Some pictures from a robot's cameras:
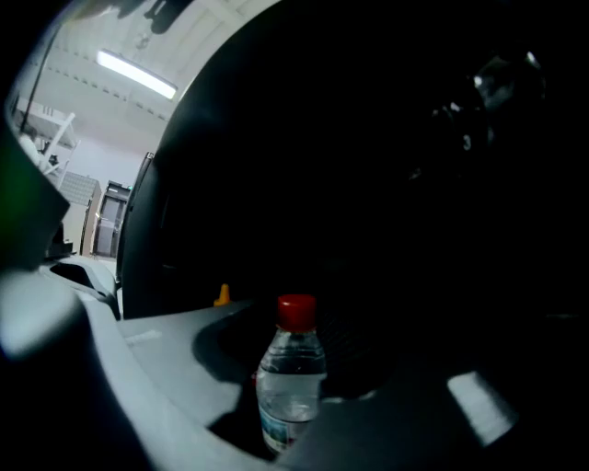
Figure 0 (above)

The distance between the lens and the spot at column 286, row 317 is 86 mm.
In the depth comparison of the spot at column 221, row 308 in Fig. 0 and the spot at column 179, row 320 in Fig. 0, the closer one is the spot at column 179, row 320 in Fig. 0.
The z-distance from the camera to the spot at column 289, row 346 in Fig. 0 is 80 mm.
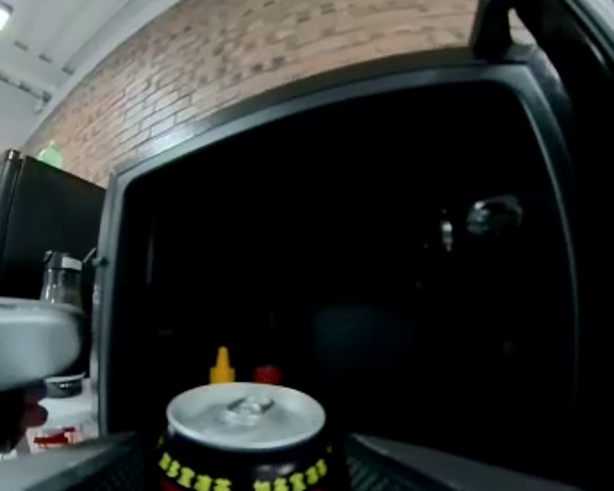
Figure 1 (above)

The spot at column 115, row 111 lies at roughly 996 mm from the camera.
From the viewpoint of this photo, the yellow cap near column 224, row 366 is 277 mm away.
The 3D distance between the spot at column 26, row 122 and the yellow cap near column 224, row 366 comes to 3031 mm.
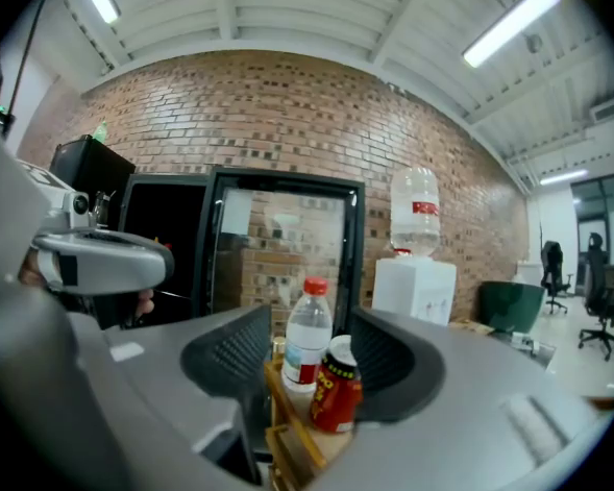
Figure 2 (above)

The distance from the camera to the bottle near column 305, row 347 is 183 mm.
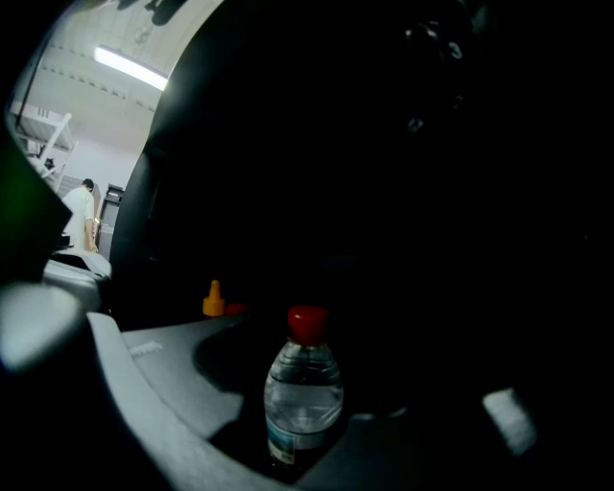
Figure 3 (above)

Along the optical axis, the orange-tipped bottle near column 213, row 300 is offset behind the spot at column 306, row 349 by 73 mm.
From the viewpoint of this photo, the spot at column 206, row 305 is 155 mm away.
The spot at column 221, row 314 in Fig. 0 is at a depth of 66 mm.
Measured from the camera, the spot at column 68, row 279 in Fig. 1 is 340 mm away.
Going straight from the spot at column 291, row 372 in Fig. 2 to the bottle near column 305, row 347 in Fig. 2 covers 49 mm.
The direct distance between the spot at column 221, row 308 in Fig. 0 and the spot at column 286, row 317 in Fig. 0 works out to 43 mm.
